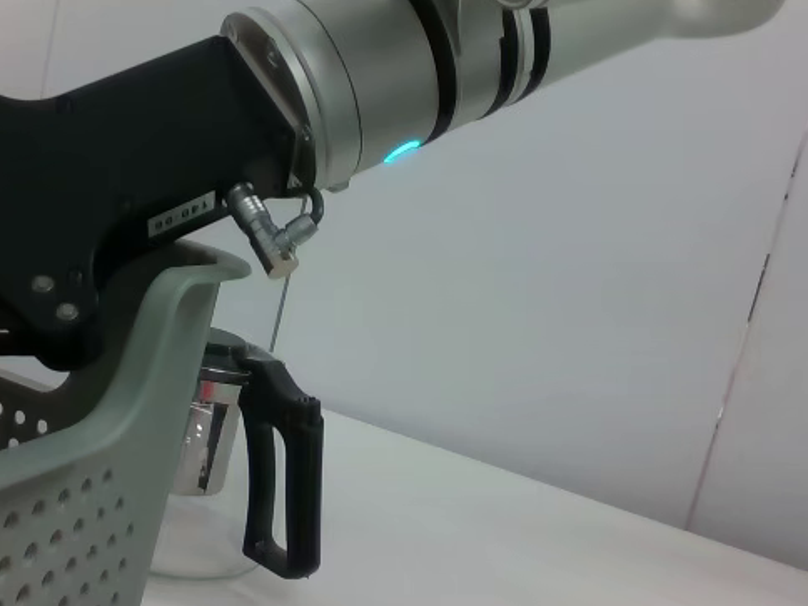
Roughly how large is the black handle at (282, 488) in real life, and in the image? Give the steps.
True size ≈ 10.7 cm
Edge pixels: (282, 363), (282, 576)
Size in the image = 576 - 363 = 213 px
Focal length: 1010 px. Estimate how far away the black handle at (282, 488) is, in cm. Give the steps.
Distance from the camera = focal length * true size / size in the image = 1010 * 10.7 / 213 = 50.7 cm
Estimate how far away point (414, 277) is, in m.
0.90
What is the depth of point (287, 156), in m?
0.29
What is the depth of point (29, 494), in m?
0.22
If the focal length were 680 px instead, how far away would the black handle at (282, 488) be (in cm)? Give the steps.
Distance from the camera = focal length * true size / size in the image = 680 * 10.7 / 213 = 34.2 cm
